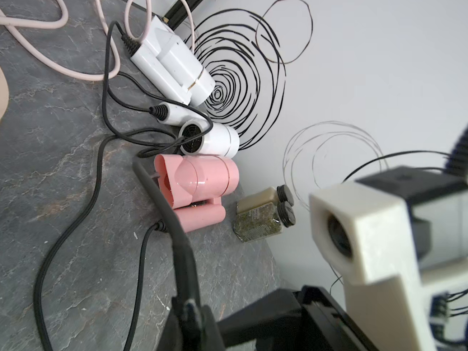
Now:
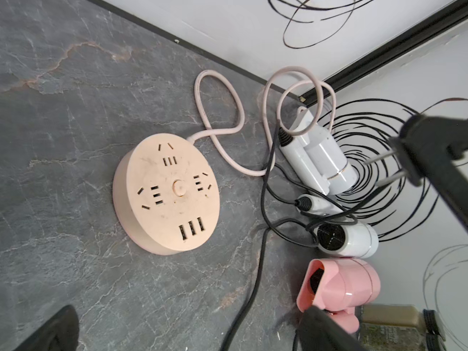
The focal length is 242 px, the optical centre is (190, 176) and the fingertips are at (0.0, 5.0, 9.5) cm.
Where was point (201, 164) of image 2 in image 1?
out of view
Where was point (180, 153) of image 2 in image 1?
out of view
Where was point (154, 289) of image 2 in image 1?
out of view
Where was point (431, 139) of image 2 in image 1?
out of view
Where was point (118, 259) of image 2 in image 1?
out of view
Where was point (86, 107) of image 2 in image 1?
out of view
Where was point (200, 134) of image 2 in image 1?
out of view
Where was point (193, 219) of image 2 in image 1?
out of view
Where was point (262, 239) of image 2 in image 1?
[108, 147]
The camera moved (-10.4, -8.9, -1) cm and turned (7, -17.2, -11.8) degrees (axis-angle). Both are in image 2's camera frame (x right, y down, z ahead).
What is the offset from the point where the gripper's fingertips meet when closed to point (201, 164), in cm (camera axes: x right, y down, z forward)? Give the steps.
Same point in image 1: out of view, so can't triangulate
Depth by eye ≈ 26.1 cm
Right of the camera = (x - centre x) × depth / focal length = (201 - 190) × 26.1 / 242 = 1.2 cm
Down from the camera = (y - centre y) × depth / focal length = (164 - 176) × 26.1 / 242 = -1.3 cm
Offset = (right, down, depth) - fingertips = (1.2, -1.3, 26.1) - (0.0, 5.0, 9.5) = (1.2, -6.3, 16.6) cm
Between the fingers? no
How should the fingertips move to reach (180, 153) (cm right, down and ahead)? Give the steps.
Same point in image 1: out of view, so can't triangulate
Depth by eye ≈ 24.5 cm
Right of the camera ≈ -1.1 cm
Down from the camera ≈ -2.2 cm
Offset = (right, down, depth) - fingertips = (-1.1, -2.2, 24.5) - (0.0, 5.0, 9.5) = (-1.1, -7.2, 15.0) cm
Between the fingers? no
